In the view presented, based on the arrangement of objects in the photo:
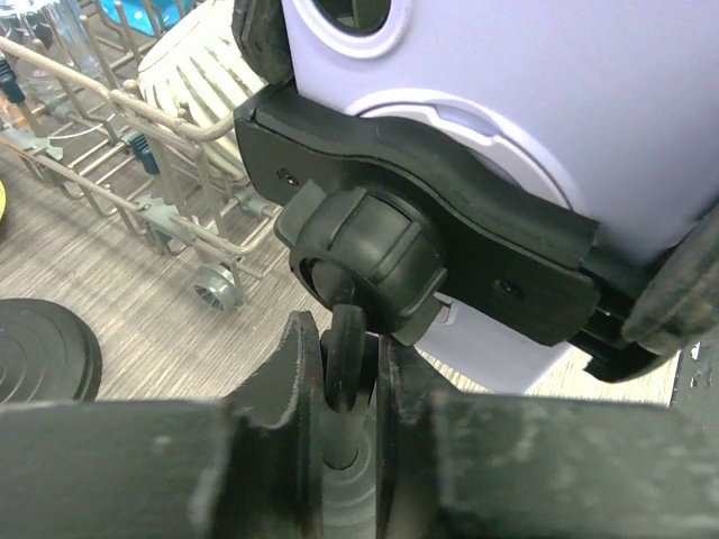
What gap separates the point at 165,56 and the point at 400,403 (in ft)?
0.756

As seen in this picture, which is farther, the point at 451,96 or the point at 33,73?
the point at 33,73

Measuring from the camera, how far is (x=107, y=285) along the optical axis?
296 millimetres

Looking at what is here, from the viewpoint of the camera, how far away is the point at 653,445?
3.2 cm

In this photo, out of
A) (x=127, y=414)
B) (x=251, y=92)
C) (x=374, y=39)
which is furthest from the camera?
(x=251, y=92)

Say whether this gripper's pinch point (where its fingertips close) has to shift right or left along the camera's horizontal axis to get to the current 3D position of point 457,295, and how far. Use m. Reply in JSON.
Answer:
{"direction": "right", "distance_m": 0.023}

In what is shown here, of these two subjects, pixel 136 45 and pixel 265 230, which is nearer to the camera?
pixel 265 230

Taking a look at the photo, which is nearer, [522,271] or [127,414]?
[127,414]

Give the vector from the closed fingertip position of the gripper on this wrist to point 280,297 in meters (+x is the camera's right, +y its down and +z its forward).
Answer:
(-0.051, -0.001, 0.151)

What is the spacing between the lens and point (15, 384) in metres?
0.239

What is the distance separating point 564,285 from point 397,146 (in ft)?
0.117

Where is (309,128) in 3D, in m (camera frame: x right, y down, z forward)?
(-0.010, -0.027, 0.084)

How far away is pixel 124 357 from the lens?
0.884ft

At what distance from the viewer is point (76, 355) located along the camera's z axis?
254 millimetres

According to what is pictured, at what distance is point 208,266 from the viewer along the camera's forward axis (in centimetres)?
26.3

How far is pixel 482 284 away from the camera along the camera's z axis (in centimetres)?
8.2

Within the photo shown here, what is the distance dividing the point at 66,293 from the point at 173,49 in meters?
0.175

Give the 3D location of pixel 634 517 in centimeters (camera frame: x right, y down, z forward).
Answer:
(1.8, 1.7, 2.9)

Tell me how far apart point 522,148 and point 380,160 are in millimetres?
23

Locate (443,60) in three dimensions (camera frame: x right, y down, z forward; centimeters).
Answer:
(1.2, -3.2, 6.5)

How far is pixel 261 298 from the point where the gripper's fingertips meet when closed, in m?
0.162

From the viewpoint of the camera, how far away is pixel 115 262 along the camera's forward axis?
30.7 centimetres

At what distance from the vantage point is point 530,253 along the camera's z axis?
0.229 ft

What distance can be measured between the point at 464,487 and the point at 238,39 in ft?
0.266

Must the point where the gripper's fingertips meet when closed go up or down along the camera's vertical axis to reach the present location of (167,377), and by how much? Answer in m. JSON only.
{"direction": "down", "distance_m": 0.046}

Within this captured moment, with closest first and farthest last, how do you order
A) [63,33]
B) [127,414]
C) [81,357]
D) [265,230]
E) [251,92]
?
[127,414]
[265,230]
[251,92]
[81,357]
[63,33]

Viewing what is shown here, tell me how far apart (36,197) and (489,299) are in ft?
1.229
